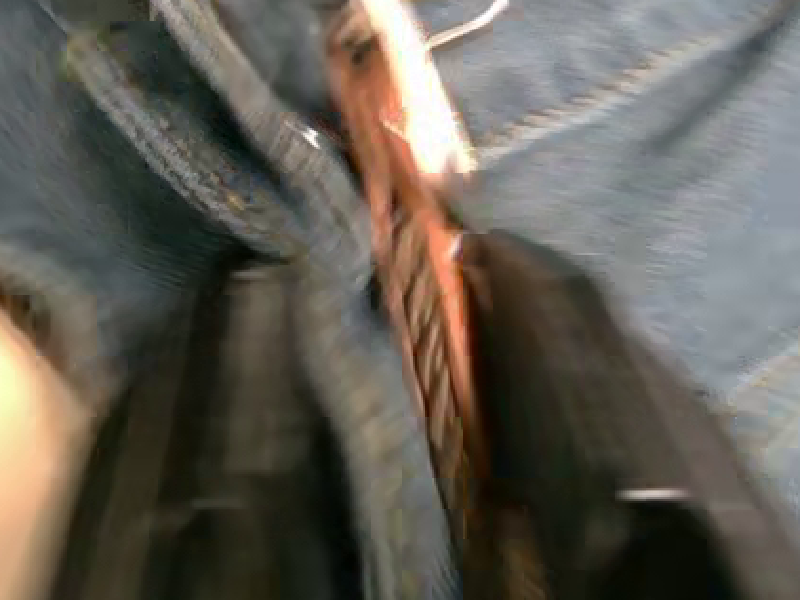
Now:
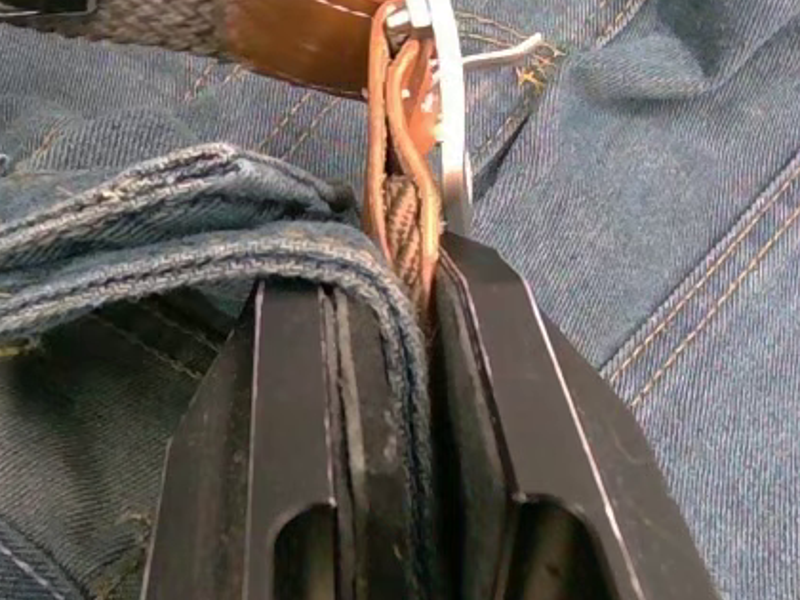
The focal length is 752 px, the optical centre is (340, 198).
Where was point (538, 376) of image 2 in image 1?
on the gripper
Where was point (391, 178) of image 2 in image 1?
moved
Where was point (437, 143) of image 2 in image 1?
moved
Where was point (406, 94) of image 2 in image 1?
moved
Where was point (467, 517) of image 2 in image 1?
on the gripper
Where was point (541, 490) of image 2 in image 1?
on the gripper
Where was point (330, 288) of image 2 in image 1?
moved
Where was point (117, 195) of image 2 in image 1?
moved
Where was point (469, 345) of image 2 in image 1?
on the gripper
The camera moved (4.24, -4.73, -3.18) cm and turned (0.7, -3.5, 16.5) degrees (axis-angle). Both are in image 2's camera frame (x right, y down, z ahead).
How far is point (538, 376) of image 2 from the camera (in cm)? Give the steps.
Same point in image 1: it moves with the camera, so can't triangulate
Depth by eye ~ 6.6 cm
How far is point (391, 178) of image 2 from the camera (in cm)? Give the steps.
Same point in image 1: it moved, so can't triangulate
Depth by eye ~ 8.7 cm
